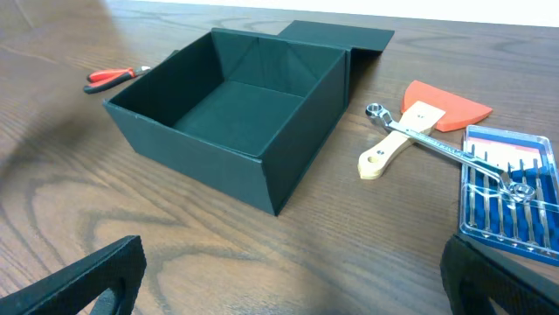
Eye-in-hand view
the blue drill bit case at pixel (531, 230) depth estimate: 8.7in
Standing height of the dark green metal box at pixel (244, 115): 3.3in
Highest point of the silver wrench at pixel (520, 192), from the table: 1.0in
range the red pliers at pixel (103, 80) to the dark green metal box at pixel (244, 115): 11.8in
